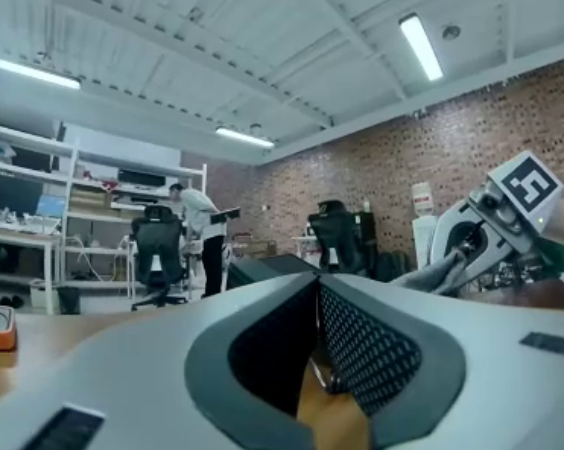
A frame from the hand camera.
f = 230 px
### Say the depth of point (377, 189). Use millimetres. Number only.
3431

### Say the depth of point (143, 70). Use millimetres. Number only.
2465

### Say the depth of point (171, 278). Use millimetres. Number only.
2457

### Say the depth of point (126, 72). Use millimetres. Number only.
2444

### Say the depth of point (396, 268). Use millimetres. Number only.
3306

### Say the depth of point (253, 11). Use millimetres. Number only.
1627

